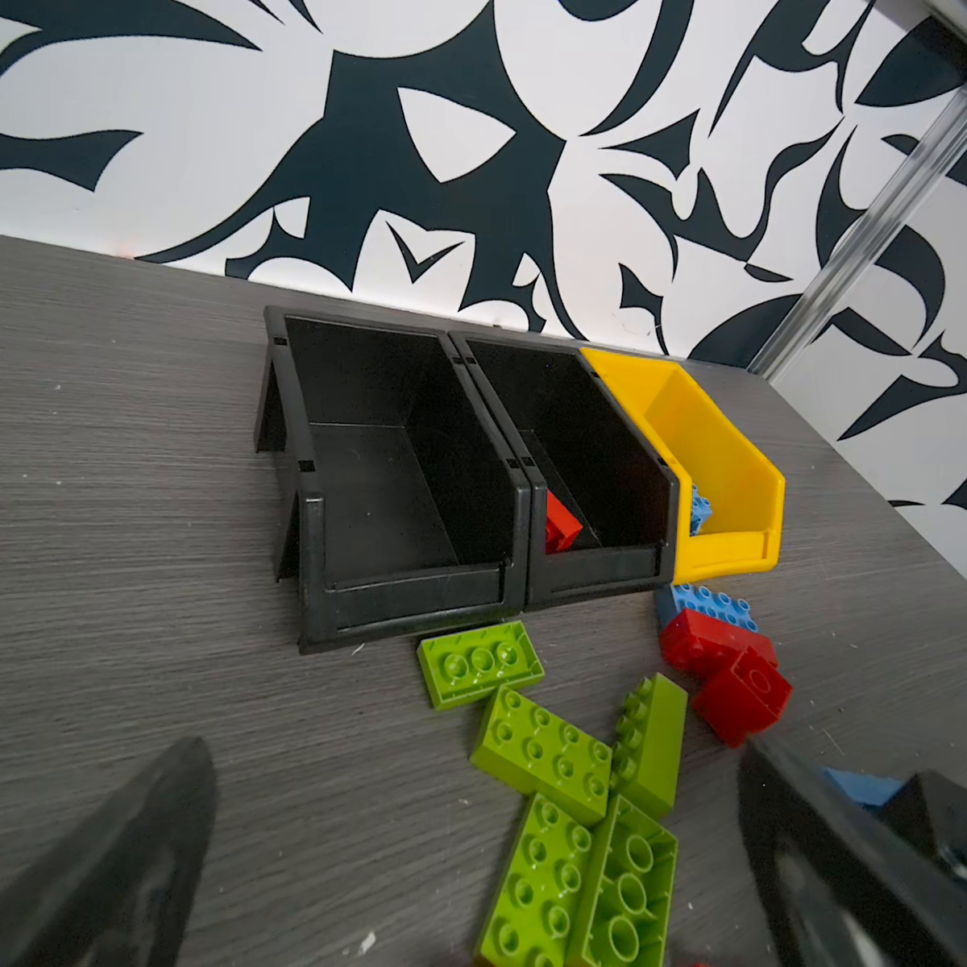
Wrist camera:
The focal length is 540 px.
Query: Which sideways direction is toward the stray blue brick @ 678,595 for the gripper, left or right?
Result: Right.
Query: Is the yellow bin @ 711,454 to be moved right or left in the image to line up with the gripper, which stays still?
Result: Left.
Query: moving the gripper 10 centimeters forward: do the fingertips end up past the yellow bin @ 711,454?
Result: No.
